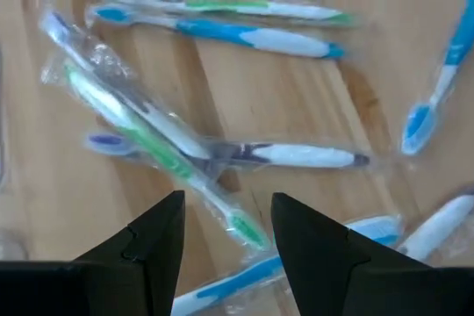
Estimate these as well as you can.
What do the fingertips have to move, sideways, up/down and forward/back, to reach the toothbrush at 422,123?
right: 0.116 m; up: 0.020 m; forward: 0.065 m
